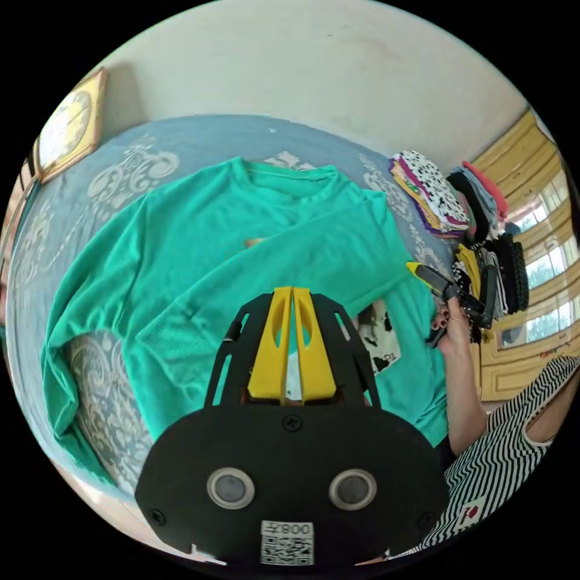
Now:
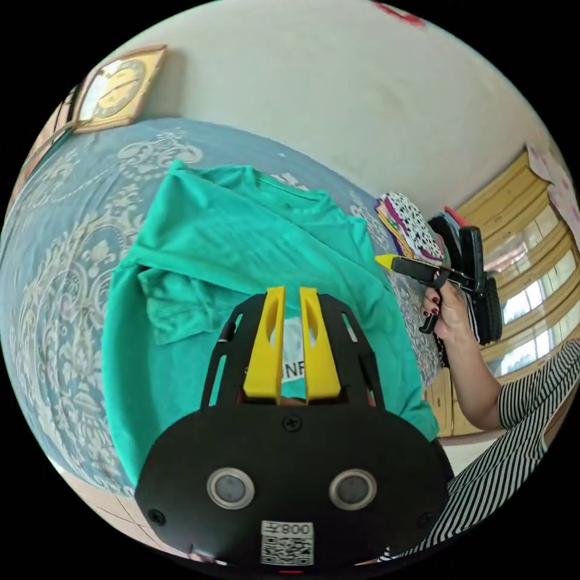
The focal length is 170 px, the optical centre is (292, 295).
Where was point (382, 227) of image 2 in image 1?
[401, 192]
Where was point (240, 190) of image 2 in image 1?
[232, 193]
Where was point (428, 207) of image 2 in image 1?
[445, 159]
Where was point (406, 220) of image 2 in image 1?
[426, 183]
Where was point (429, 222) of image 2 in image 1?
[449, 179]
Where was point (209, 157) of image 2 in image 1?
[187, 160]
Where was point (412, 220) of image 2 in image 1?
[433, 182]
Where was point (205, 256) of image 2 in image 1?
[211, 299]
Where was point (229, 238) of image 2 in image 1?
[233, 266]
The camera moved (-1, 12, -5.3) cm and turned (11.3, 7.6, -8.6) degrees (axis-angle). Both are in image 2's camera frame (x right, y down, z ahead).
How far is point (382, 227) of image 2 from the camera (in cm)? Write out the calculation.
Same point in image 1: (401, 192)
Lens distortion: too large to triangulate
Depth by eye ≈ 103.0 cm
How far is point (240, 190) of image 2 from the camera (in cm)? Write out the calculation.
Same point in image 1: (232, 193)
Lens distortion: too large to triangulate
Depth by eye ≈ 47.3 cm
